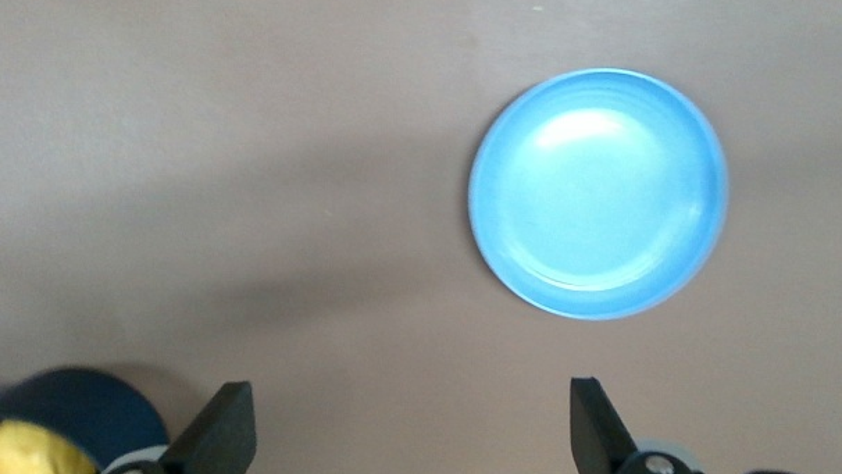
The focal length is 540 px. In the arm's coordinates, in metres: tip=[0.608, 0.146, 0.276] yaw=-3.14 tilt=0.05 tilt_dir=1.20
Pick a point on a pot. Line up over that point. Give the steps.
Pot: at (84, 406)
Spot straight below the gripper: (437, 211)
Offset right in the picture ≈ -0.280 m
Offset up in the picture ≈ -0.146 m
Picture right, in the arm's axes = (cos(yaw), sin(yaw)) = (cos(-3.14), sin(-3.14)) = (-1.000, -0.002)
Picture up, in the arm's axes = (-sin(yaw), cos(yaw)) = (0.002, -1.000)
Move = offset right × picture right + offset up × picture up = -0.280 × (-1.000, -0.002) + (-0.146) × (0.002, -1.000) = (0.280, 0.147) m
Target = tip + move = (0.608, 0.146) + (0.280, 0.147) = (0.888, 0.293) m
Distance to move = √(0.280² + 0.147²) = 0.316 m
Lined up before moving (within 0.02 m)? 0.316 ≥ 0.02, so no
